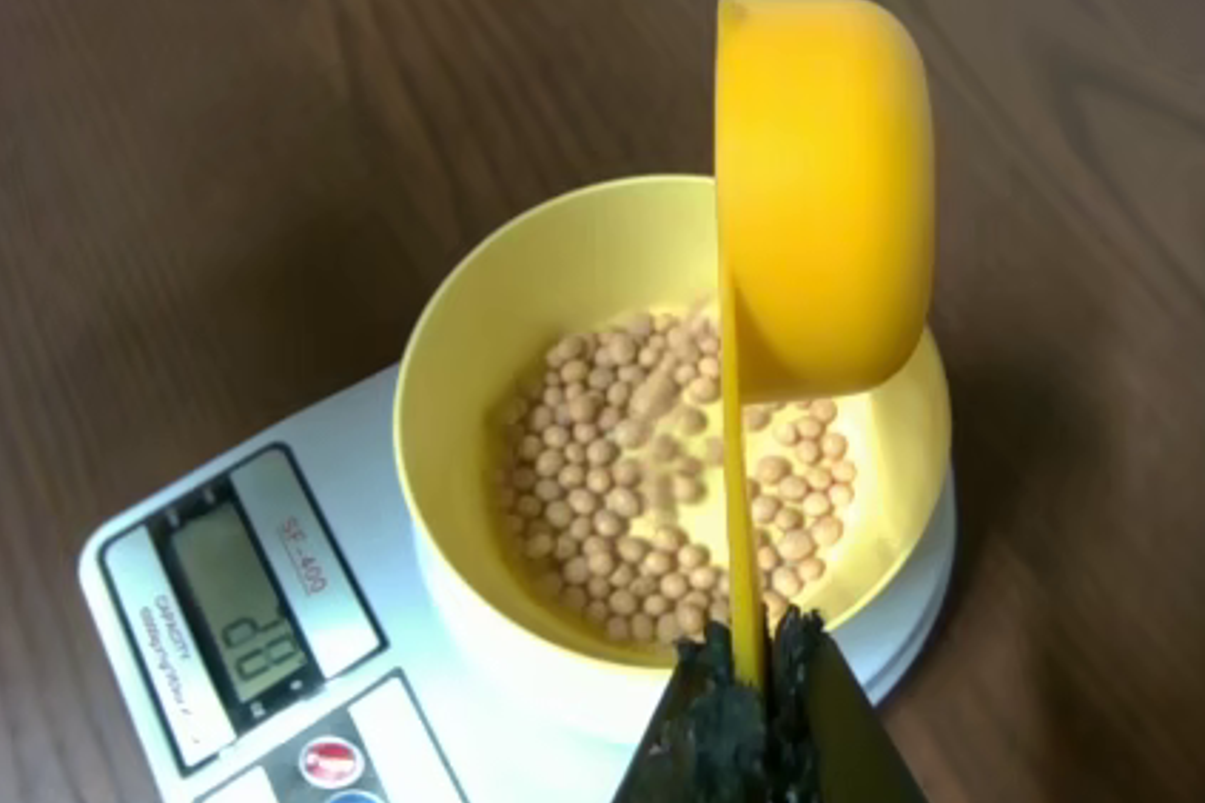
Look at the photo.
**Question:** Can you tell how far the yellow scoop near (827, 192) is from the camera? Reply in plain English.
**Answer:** The depth of the yellow scoop near (827, 192) is 0.124 m.

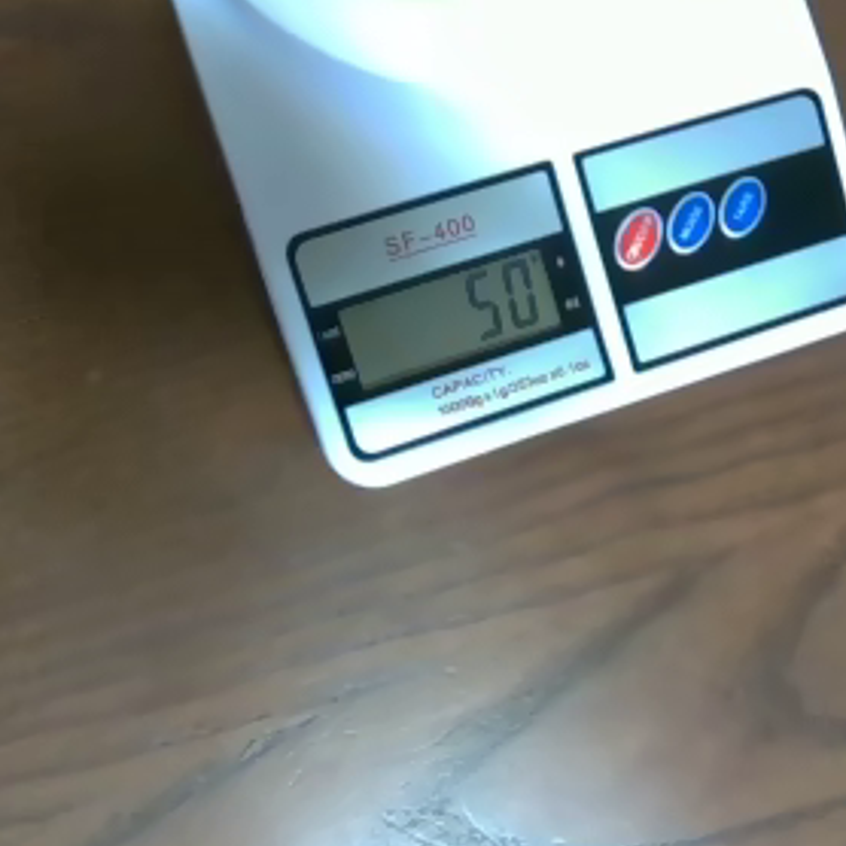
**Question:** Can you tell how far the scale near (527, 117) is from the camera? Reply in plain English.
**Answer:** The depth of the scale near (527, 117) is 0.237 m.

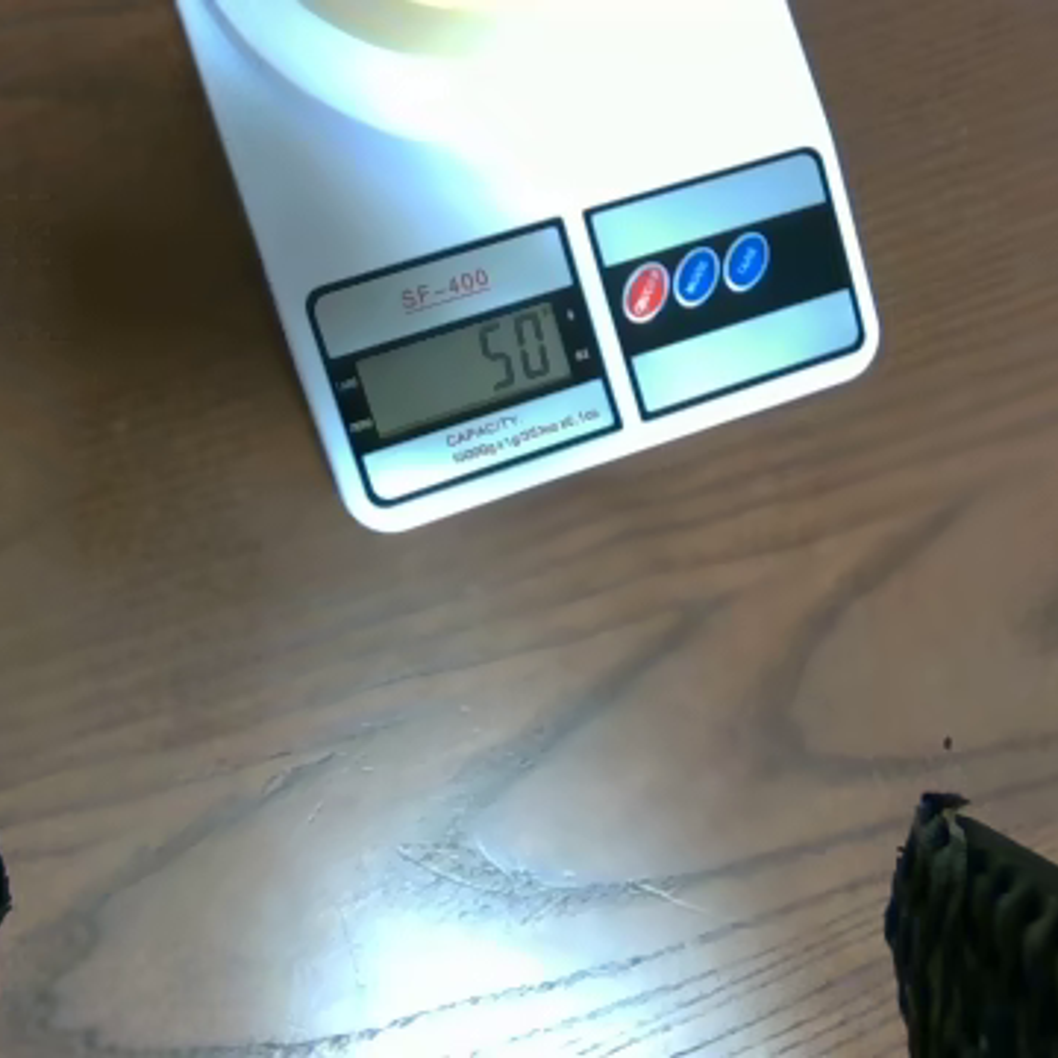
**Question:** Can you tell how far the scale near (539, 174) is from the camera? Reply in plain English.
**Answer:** The depth of the scale near (539, 174) is 0.237 m.

